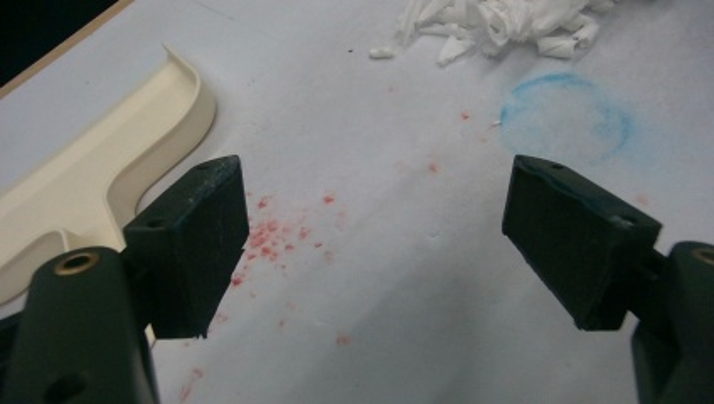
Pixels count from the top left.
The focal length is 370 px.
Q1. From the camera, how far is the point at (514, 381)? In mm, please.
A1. 105 mm

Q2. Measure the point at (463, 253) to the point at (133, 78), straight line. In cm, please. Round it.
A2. 27 cm

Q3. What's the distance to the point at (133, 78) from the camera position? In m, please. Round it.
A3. 0.27 m

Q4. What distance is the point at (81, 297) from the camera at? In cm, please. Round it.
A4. 6 cm

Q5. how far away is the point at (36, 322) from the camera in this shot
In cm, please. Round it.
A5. 6 cm

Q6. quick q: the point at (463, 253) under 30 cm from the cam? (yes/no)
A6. yes

